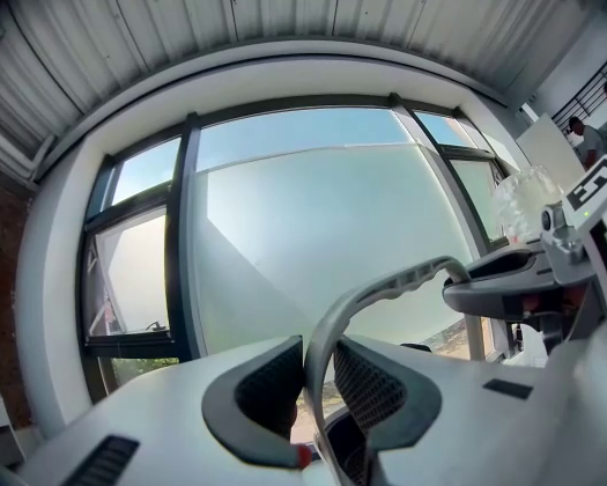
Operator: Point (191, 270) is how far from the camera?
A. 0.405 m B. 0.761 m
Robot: B
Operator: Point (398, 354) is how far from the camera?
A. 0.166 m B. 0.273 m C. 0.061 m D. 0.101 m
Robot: C
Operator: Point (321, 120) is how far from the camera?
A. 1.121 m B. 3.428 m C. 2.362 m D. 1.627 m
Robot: A
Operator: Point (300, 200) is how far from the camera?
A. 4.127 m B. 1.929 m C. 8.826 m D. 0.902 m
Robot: D
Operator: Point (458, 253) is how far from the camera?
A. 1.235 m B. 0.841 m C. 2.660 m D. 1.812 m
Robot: B
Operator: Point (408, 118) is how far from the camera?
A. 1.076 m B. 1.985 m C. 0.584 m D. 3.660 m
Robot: A
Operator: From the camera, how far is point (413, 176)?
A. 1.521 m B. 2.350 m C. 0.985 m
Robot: C
